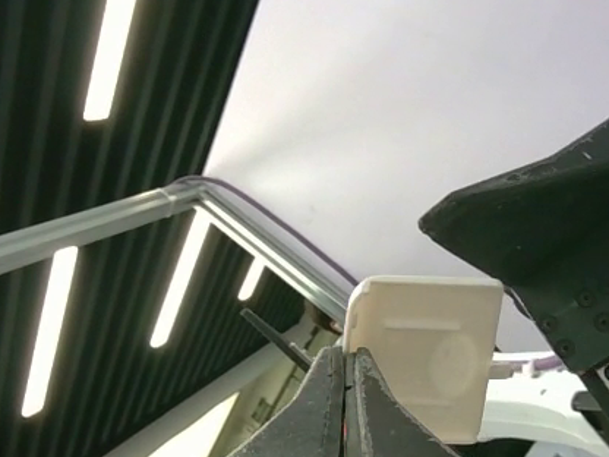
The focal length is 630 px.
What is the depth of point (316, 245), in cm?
92.5
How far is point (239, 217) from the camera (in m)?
0.939
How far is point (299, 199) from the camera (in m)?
0.912
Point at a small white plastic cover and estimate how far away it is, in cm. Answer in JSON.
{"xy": [422, 321], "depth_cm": 14.6}
